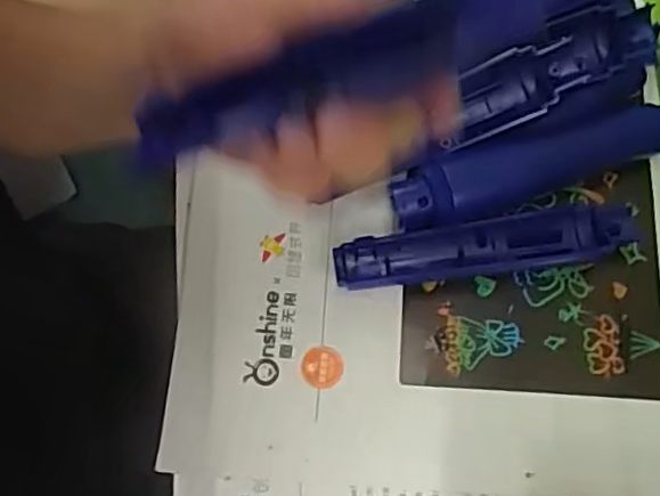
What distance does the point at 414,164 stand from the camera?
38.8cm

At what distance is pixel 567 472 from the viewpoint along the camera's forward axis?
358mm

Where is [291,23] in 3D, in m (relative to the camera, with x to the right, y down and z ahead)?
(-0.014, -0.082, 0.252)

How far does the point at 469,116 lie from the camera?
0.402 meters

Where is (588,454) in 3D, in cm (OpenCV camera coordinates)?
(13.6, 10.8, 35.9)

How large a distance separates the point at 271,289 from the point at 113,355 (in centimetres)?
13.5

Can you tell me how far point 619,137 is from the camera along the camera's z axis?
397 mm

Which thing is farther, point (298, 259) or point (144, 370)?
point (144, 370)

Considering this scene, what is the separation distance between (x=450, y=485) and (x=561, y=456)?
2.37 inches

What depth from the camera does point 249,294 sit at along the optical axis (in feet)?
1.277

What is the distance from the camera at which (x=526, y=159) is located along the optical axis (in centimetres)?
38.7

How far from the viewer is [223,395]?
37.3cm

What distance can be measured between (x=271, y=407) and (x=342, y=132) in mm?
185

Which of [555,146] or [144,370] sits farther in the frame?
[144,370]

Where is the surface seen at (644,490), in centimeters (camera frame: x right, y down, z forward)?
(16.2, 12.5, 35.2)

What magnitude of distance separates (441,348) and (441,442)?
50 millimetres

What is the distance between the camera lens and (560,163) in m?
0.394

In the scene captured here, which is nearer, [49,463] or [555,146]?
[555,146]

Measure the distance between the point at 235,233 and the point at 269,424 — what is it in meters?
0.110

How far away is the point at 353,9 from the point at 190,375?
0.723 feet

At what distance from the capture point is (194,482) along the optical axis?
36.0 centimetres
